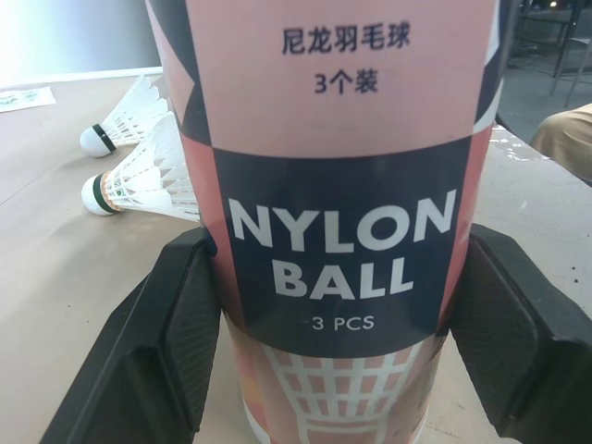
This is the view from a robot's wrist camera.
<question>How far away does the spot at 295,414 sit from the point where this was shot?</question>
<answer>About 85 mm.</answer>
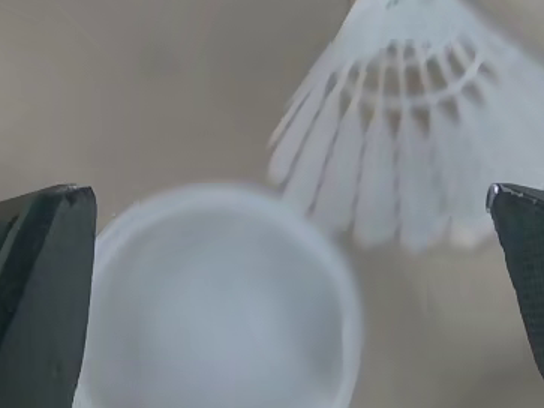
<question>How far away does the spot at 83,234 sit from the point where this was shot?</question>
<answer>About 92 mm.</answer>
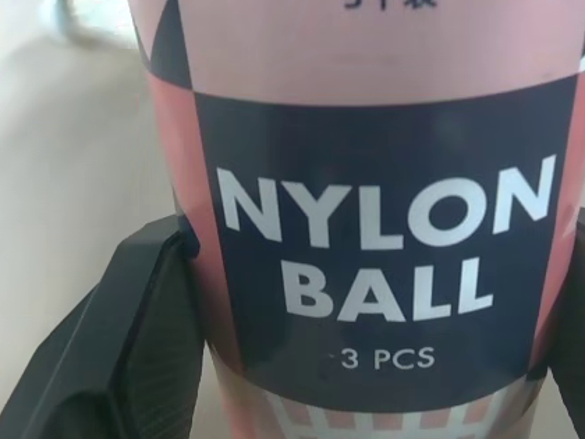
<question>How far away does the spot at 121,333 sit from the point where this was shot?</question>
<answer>About 63 mm.</answer>
